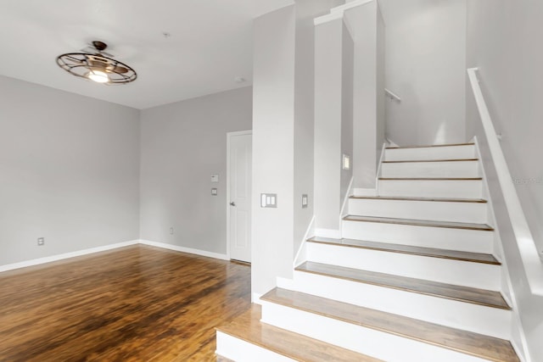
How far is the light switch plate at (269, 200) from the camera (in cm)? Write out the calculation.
Edge pixels: (260, 200), (277, 200)
True size ~ 15.2 cm
Apparent size = 277 - 260 = 17 px
Focal length ~ 260 px
Distance from the camera = focal length * true size / apparent size = 260 * 15.2 / 17 = 232.5 cm
